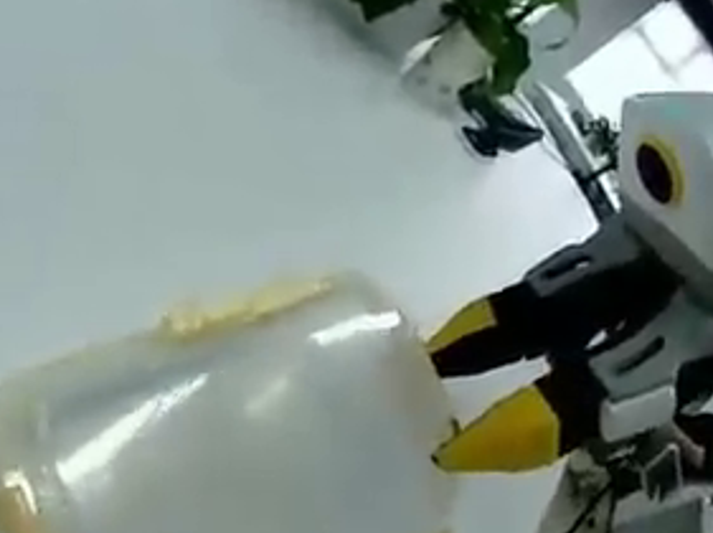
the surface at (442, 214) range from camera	21 inches.
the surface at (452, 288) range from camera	18 inches.
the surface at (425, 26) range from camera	25 inches.
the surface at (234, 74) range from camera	15 inches.
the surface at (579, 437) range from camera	7 inches.
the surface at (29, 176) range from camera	8 inches.
